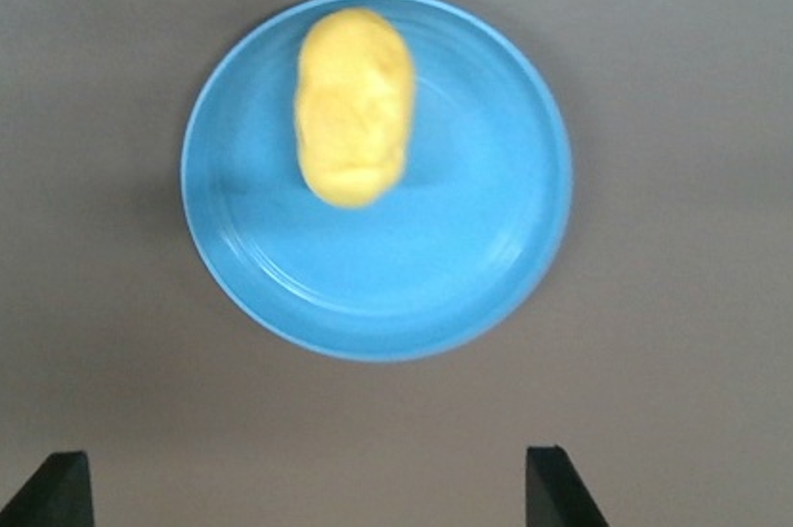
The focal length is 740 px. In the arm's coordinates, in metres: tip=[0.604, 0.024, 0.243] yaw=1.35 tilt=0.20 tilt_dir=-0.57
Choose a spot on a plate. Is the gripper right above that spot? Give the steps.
Plate: pixel (398, 277)
Spot straight below the gripper: (359, 196)
Offset right in the picture ≈ 0.018 m
Offset up in the picture ≈ -0.064 m
Picture right, in the arm's axes = (cos(yaw), sin(yaw)) = (cos(1.35), sin(1.35)) = (0.219, 0.976)
Picture up, in the arm's axes = (-sin(yaw), cos(yaw)) = (-0.976, 0.219)
Move = offset right × picture right + offset up × picture up = 0.018 × (0.219, 0.976) + (-0.064) × (-0.976, 0.219) = (0.066, 0.004) m
Target = tip + move = (0.604, 0.024) + (0.066, 0.004) = (0.670, 0.028) m
Distance to move = √(0.066² + 0.004²) = 0.066 m
Lined up (within 0.02 m)? 0.066 ≥ 0.02, so no
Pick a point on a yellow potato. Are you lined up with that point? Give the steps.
Yellow potato: pixel (356, 94)
Spot straight below the gripper: (359, 196)
Offset right in the picture ≈ -0.002 m
Offset up in the picture ≈ 0.048 m
Picture right, in the arm's axes = (cos(yaw), sin(yaw)) = (cos(1.35), sin(1.35)) = (0.219, 0.976)
Picture up, in the arm's axes = (-sin(yaw), cos(yaw)) = (-0.976, 0.219)
Move = offset right × picture right + offset up × picture up = -0.002 × (0.219, 0.976) + 0.048 × (-0.976, 0.219) = (-0.047, 0.009) m
Target = tip + move = (0.604, 0.024) + (-0.047, 0.009) = (0.557, 0.033) m
Distance to move = √((-0.047)² + 0.009²) = 0.048 m
Lined up (within 0.02 m)? 0.048 ≥ 0.02, so no
